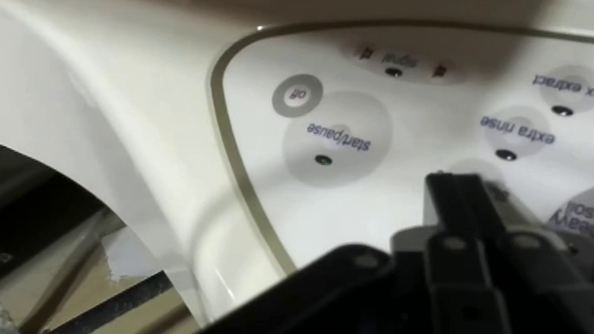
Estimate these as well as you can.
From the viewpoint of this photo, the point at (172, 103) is 240 mm away.
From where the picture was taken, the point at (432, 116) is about 198 mm away.
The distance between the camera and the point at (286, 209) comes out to 200 mm.
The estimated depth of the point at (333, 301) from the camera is 108 mm.
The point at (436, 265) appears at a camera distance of 118 mm.
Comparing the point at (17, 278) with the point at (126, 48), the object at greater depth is the point at (17, 278).
